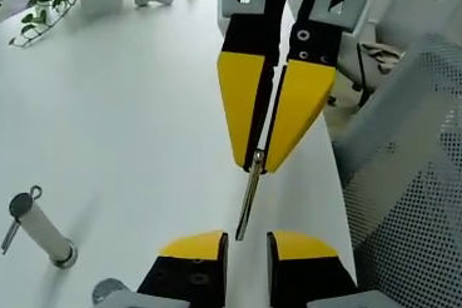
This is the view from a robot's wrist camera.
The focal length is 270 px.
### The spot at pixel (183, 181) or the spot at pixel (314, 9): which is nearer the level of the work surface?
spot at pixel (183, 181)

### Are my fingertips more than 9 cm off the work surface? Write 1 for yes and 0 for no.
0

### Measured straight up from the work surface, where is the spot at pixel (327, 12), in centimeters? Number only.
15.6

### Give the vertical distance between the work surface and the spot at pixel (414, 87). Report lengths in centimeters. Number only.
9.2

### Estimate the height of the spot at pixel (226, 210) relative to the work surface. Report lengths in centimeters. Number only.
0.0

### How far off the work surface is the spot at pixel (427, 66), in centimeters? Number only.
11.6

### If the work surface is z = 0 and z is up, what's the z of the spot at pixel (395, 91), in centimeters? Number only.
8.0

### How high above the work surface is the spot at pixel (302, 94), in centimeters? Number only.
12.3

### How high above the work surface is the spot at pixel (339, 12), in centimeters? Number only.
15.7

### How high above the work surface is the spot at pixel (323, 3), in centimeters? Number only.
15.9

